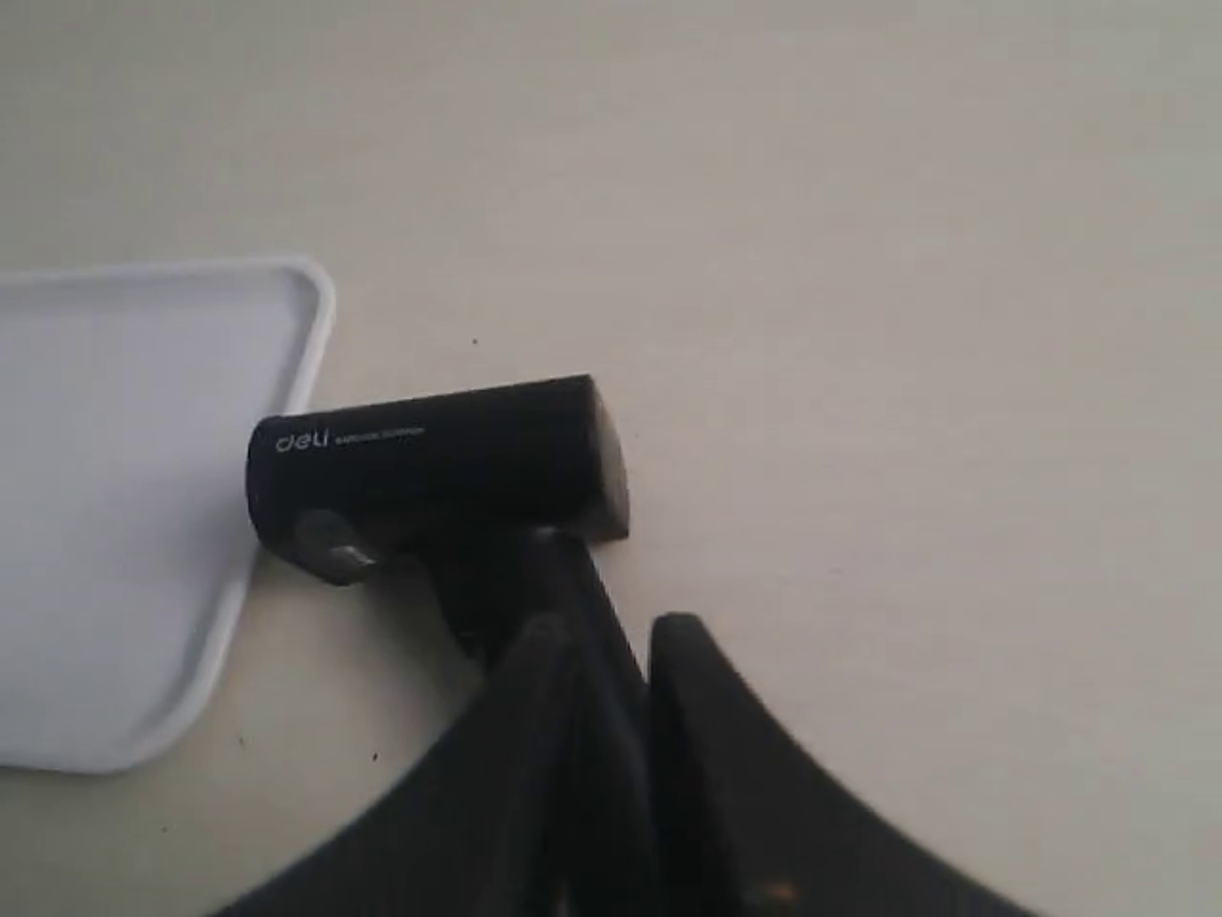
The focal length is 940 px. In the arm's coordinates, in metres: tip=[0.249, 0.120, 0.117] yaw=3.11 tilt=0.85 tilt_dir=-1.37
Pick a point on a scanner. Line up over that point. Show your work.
Scanner: pixel (440, 469)
Going straight down, the gripper lands at: (739, 795)
Error right in the picture ≈ -0.067 m
Error up in the picture ≈ 0.074 m
Picture right, in the arm's axes = (cos(yaw), sin(yaw)) = (cos(3.11), sin(3.11)) = (-1.000, 0.032)
Picture up, in the arm's axes = (-sin(yaw), cos(yaw)) = (-0.032, -1.000)
Move = error right × picture right + error up × picture up = -0.067 × (-1.000, 0.032) + 0.074 × (-0.032, -1.000) = (0.065, -0.076) m
New position = tip + move = (0.249, 0.120) + (0.065, -0.076) = (0.314, 0.044) m
Distance to move = √(0.065² + (-0.076)²) = 0.100 m
Lined up to begin with (within 0.02 m)? 0.100 ≥ 0.02, so no
